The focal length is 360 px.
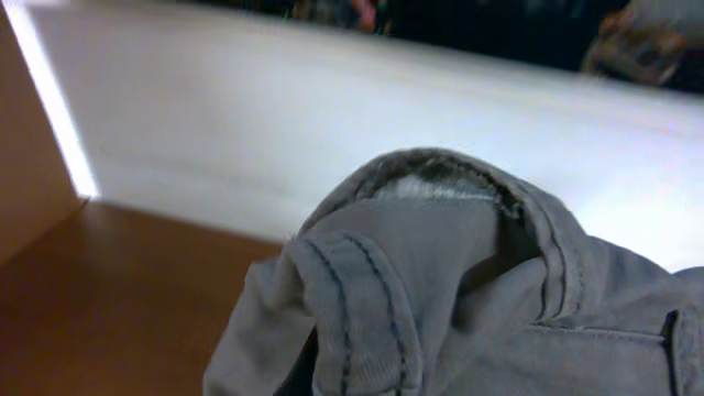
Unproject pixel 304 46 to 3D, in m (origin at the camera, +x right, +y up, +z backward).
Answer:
(-0.067, 0.207, -0.485)

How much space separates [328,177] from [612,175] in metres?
0.425

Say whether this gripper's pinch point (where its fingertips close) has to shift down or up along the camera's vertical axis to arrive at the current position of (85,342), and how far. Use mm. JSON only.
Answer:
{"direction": "down", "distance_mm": 167}

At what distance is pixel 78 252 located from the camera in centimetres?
61.7

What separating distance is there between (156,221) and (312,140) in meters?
0.379

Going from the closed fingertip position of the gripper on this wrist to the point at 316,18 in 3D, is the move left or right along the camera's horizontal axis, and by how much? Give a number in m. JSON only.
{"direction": "left", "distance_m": 0.049}

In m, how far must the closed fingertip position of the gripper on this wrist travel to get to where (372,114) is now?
0.457

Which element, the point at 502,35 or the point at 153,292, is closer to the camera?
the point at 502,35

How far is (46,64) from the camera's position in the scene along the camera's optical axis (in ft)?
1.862

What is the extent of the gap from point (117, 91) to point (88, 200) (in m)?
0.277

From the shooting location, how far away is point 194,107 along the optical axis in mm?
566

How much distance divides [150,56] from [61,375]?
453 mm

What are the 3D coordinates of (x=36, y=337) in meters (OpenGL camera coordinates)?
(-0.439, -0.192, -0.491)

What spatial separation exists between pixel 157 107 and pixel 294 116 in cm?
23.1

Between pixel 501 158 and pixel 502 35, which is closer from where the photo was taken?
pixel 502 35

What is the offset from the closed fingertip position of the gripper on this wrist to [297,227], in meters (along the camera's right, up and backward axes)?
(-0.104, -0.020, -0.579)

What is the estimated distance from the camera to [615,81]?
1.520ft

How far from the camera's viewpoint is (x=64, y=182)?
0.663m

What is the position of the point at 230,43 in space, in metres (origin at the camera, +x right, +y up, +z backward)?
(-0.173, 0.218, -0.499)

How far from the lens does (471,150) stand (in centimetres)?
52.8

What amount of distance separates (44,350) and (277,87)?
481 mm

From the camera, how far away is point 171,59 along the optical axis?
0.528 meters

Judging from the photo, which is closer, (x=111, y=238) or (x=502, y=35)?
(x=502, y=35)

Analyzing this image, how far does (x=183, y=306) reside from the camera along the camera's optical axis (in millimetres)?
560

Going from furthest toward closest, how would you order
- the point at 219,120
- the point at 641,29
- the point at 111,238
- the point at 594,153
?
1. the point at 111,238
2. the point at 219,120
3. the point at 594,153
4. the point at 641,29

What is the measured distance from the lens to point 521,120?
1.609 ft

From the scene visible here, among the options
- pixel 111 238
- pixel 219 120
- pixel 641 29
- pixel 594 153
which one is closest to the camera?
pixel 641 29
